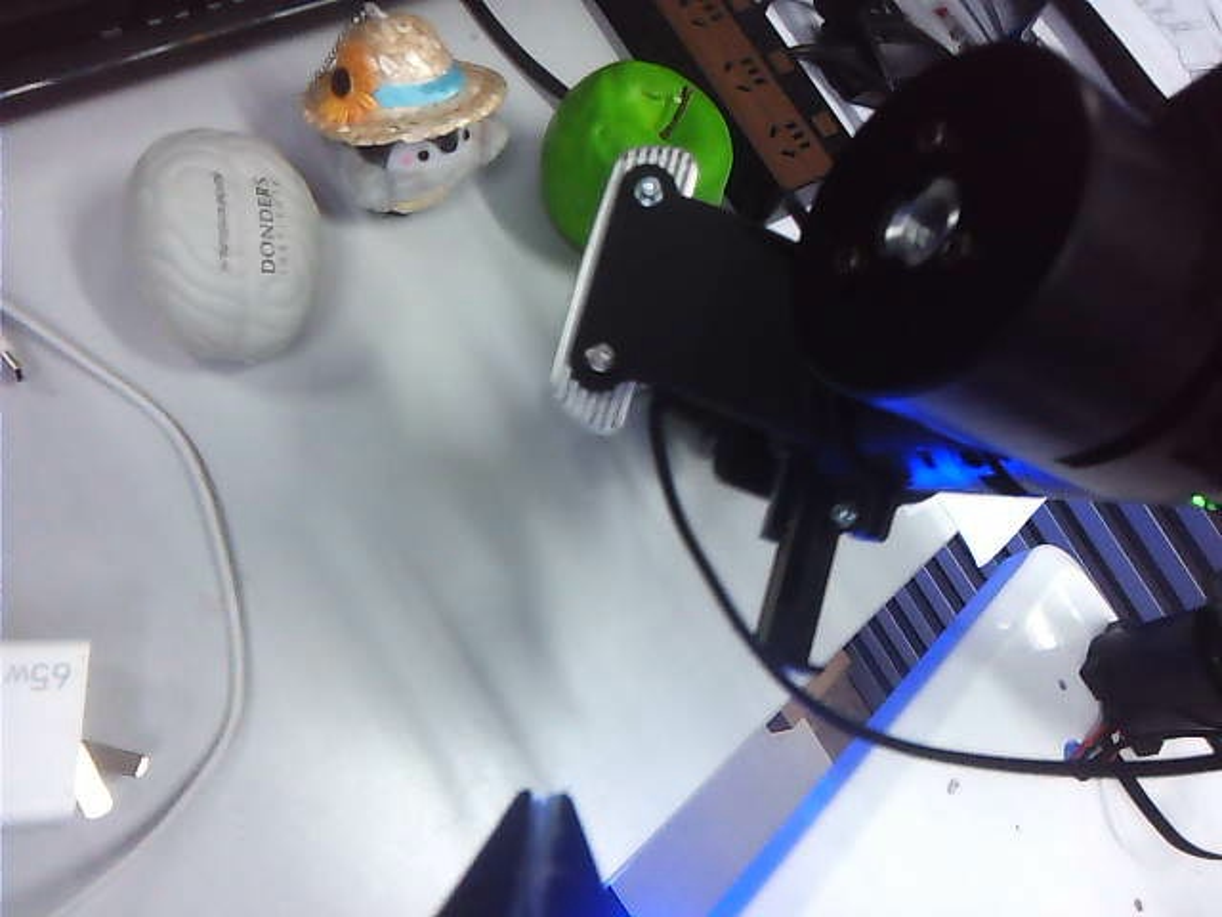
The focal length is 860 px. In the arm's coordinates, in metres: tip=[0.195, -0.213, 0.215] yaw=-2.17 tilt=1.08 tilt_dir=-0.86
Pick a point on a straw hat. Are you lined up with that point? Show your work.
Straw hat: at (388, 86)
Going straight down, the gripper lands at: (278, 890)
Error right in the image ~ -0.026 m (as if seen from straight overhead; perspective puts the point's pixel right of the landing spot)
Error up in the image ~ 0.249 m
Image right, in the arm's axes = (cos(yaw), sin(yaw)) = (cos(-2.17), sin(-2.17)) = (-0.564, -0.826)
Image up, in the arm's axes = (-sin(yaw), cos(yaw)) = (0.826, -0.564)
Move = error right * image right + error up * image up = -0.026 * (-0.564, -0.826) + 0.249 * (0.826, -0.564) = (0.220, -0.119) m
Goal = tip + move = (0.195, -0.213) + (0.220, -0.119) = (0.415, -0.332) m
Distance to move = sqrt(0.220**2 + (-0.119)**2) = 0.250 m
Lined up (within 0.02 m)? 0.250 >= 0.02, so no
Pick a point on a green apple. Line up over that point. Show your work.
Green apple: at (634, 104)
Going straight down, the gripper lands at: (278, 890)
Error right in the image ~ 0.066 m
Error up in the image ~ 0.285 m
Image right, in the arm's axes = (cos(yaw), sin(yaw)) = (cos(-2.17), sin(-2.17)) = (-0.564, -0.826)
Image up, in the arm's axes = (-sin(yaw), cos(yaw)) = (0.826, -0.564)
Move = error right * image right + error up * image up = 0.066 * (-0.564, -0.826) + 0.285 * (0.826, -0.564) = (0.198, -0.215) m
Goal = tip + move = (0.195, -0.213) + (0.198, -0.215) = (0.393, -0.428) m
Distance to move = sqrt(0.198**2 + (-0.215)**2) = 0.292 m
Lined up to begin with (within 0.02 m)? 0.292 >= 0.02, so no
